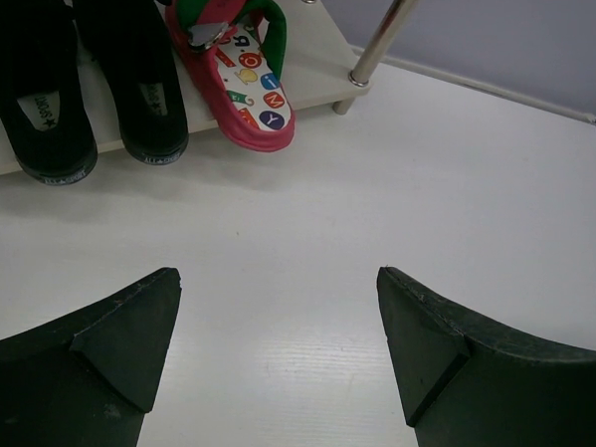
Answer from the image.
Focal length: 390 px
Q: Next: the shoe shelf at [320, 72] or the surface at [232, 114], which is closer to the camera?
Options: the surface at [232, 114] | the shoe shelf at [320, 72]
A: the surface at [232, 114]
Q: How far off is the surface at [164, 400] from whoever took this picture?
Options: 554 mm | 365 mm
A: 365 mm
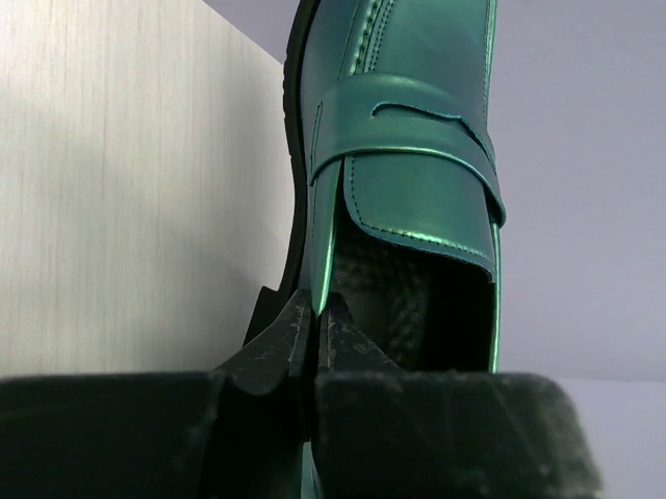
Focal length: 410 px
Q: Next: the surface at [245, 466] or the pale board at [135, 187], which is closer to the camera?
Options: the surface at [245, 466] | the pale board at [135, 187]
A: the surface at [245, 466]
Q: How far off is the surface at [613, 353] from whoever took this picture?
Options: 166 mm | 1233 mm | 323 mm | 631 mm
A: 631 mm
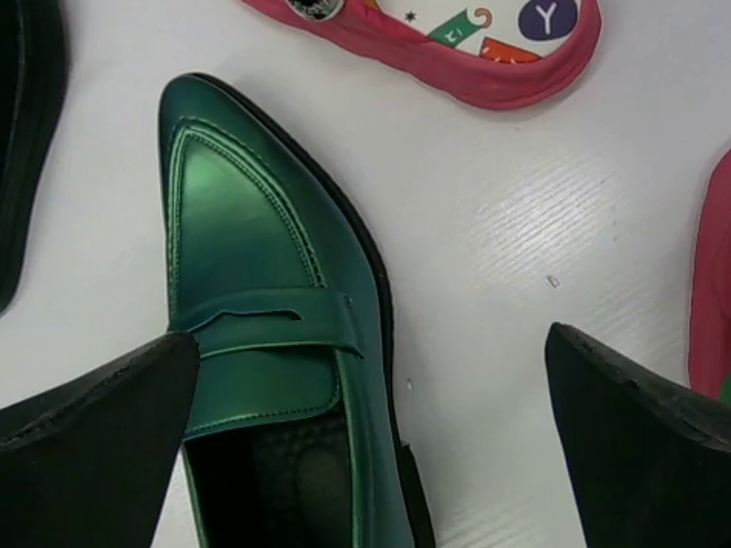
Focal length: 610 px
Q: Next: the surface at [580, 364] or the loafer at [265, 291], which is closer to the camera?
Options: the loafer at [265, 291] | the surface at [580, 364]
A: the surface at [580, 364]
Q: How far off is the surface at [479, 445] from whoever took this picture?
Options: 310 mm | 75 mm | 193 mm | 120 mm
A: 310 mm
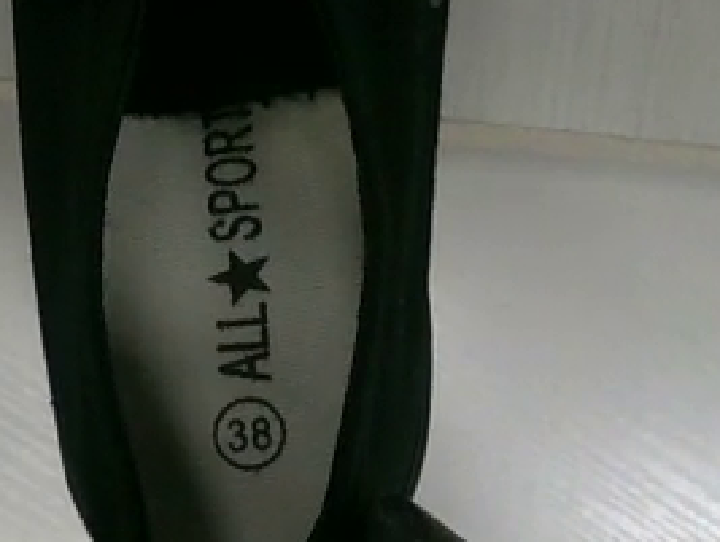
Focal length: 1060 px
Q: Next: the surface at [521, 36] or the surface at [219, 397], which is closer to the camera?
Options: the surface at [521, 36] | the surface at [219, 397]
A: the surface at [219, 397]
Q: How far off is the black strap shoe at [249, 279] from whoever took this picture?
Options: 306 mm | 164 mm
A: 164 mm
